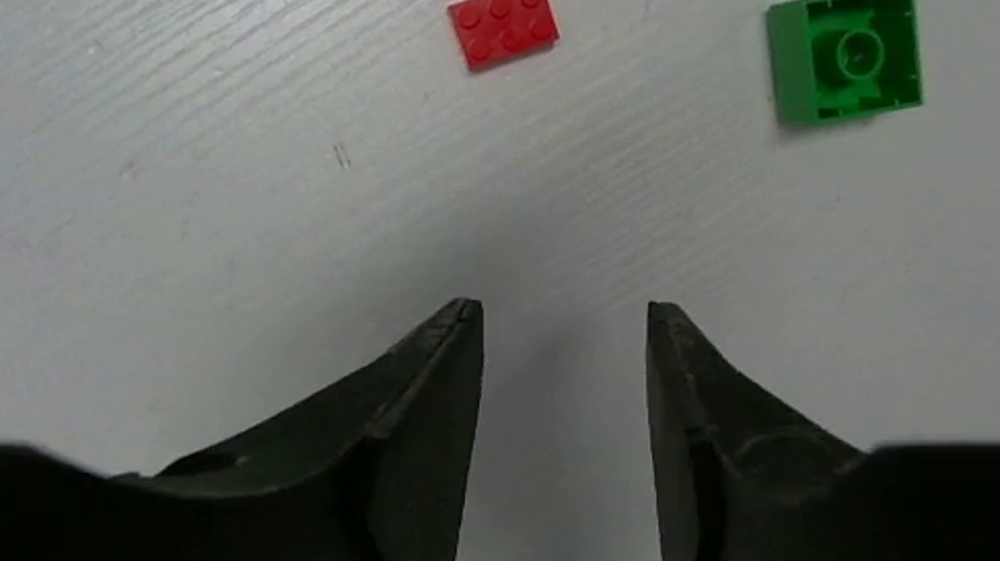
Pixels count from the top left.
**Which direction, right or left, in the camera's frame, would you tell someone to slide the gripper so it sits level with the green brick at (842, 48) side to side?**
right

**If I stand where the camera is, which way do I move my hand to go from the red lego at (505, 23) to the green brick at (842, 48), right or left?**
right

